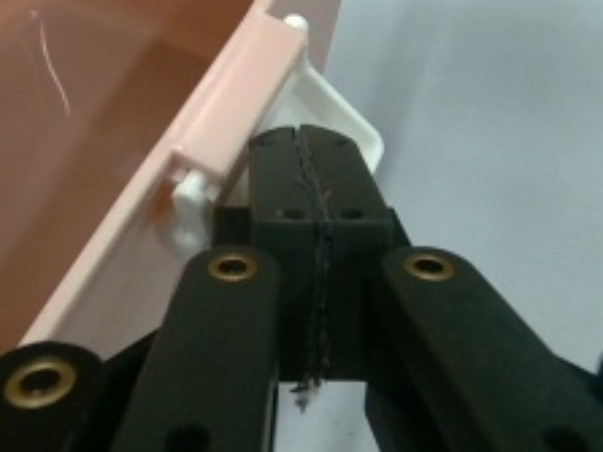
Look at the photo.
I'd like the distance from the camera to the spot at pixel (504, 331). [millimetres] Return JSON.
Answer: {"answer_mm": 67}
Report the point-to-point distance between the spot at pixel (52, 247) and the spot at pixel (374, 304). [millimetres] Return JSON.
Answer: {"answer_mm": 163}
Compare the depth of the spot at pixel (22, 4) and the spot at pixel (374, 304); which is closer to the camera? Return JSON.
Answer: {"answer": "spot at pixel (374, 304)"}
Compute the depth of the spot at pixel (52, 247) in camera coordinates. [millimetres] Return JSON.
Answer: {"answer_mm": 209}
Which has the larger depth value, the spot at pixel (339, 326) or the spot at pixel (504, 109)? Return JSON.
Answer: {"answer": "spot at pixel (504, 109)"}
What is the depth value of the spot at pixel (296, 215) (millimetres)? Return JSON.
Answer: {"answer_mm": 84}
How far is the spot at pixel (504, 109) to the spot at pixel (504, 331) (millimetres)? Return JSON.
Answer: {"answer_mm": 216}
